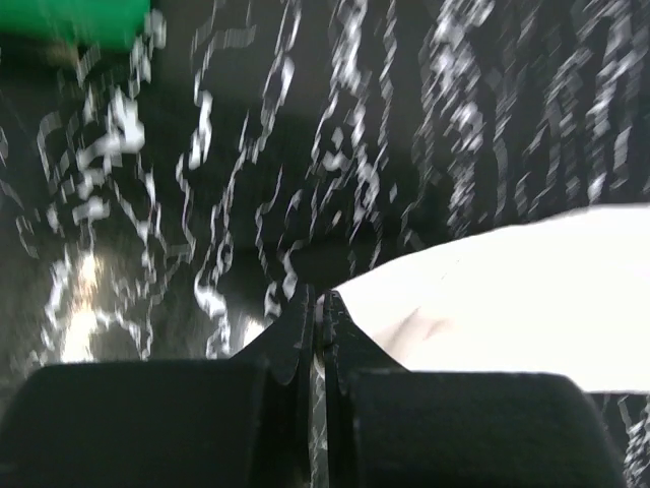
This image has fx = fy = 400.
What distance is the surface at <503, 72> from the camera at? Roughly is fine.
Around 404 mm.
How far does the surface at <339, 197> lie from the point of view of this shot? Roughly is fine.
Approximately 338 mm.
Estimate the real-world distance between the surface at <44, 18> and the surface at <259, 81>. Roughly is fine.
Estimated: 141 mm.
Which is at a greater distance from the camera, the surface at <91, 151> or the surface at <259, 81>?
My answer is the surface at <259, 81>.
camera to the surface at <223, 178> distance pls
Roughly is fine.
304 mm.
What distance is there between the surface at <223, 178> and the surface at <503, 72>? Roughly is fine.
Close to 307 mm.
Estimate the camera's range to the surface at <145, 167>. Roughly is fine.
Depth: 285 mm.
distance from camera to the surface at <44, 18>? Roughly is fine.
Roughly 236 mm.
